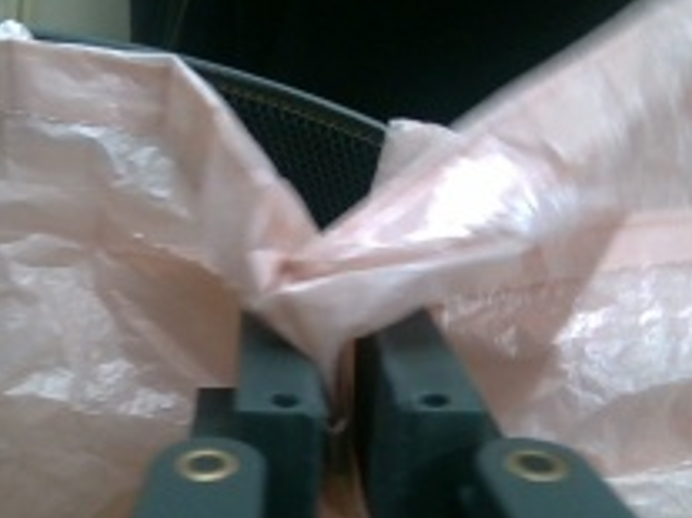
1. What depth does the camera see pixel (x=295, y=1) at? Tell me briefly.
1.59 m or so.
2. What depth does the camera see pixel (x=499, y=45) at? Tell me briefly.
1.31 m or so.
3. What depth does the camera see pixel (x=449, y=88) at? Tell me briefly.
1.39 m or so.
4. What depth does the camera see pixel (x=583, y=18) at? Tell me briefly.
1.21 m or so.
5. What depth does the camera see pixel (x=580, y=25) at? Tell me briefly.
1.22 m or so.
6. Distance of pixel (x=499, y=45) relative to pixel (x=580, y=25)? Tell me briefly.
Looks like 0.14 m.
7. From pixel (x=295, y=1), how far is pixel (x=449, y=88)? Tell me briefly.
Approximately 0.43 m.
